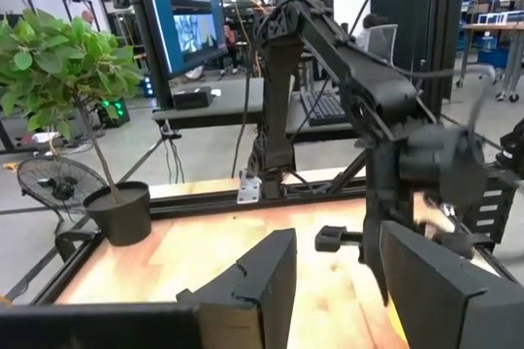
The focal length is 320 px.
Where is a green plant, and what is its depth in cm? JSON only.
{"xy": [65, 69], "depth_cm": 45.2}
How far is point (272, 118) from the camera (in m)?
0.614
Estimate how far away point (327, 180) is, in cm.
78.8
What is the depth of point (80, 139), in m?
3.924
